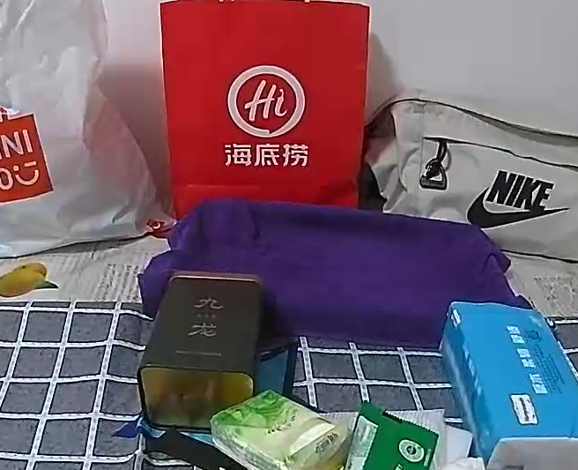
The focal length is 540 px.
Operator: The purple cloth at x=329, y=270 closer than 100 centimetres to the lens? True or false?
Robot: True
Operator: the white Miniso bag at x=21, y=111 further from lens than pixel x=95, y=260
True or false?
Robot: False
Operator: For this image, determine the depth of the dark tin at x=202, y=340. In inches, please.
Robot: 14.3
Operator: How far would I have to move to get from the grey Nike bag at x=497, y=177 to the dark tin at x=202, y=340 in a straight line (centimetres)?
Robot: 44.2
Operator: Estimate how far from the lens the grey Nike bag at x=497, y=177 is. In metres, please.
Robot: 0.635
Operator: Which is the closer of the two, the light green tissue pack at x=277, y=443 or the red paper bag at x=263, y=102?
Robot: light green tissue pack
